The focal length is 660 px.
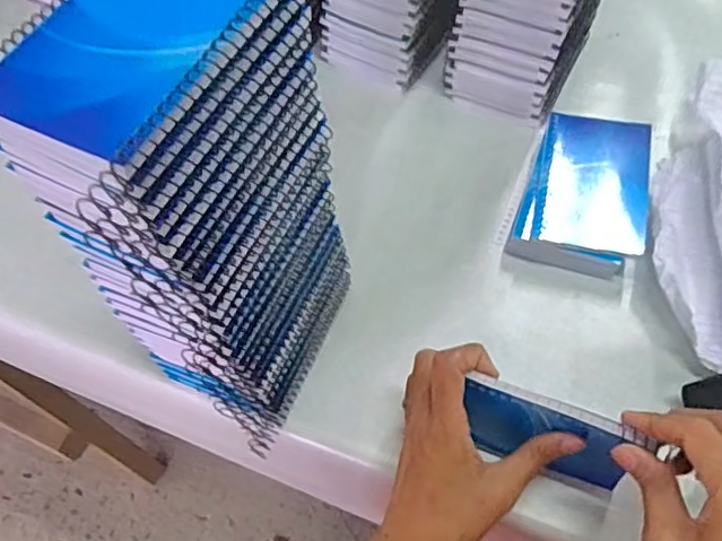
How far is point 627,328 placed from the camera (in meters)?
0.490

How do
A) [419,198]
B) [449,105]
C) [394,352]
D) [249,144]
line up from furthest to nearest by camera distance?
1. [449,105]
2. [419,198]
3. [394,352]
4. [249,144]

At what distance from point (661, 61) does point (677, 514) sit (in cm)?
45.0

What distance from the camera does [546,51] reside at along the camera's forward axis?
0.553 meters

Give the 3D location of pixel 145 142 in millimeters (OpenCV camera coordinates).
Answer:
(-82, -46, 258)

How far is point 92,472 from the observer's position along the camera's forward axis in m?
1.164

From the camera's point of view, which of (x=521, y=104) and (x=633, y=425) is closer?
(x=633, y=425)

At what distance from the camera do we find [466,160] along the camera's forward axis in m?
0.585

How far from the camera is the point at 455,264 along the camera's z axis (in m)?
0.528

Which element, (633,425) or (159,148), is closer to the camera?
(159,148)

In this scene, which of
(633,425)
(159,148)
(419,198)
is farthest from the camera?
(419,198)

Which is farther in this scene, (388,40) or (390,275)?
(388,40)

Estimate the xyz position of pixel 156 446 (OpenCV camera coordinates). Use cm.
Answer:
(-38.4, 33.3, 117.9)

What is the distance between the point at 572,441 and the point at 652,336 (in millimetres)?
140

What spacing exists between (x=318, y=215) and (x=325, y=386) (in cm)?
12.6

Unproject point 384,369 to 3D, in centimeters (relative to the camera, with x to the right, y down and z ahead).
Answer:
(1.6, 7.6, 47.9)

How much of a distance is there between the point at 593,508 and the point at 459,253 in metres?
0.218

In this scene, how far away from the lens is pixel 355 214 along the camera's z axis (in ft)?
1.788

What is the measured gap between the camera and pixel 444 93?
625 millimetres

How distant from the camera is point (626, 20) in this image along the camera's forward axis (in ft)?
2.199

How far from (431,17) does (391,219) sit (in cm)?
16.8

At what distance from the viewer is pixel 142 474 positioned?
116.8 centimetres

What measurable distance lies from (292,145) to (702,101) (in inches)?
14.87
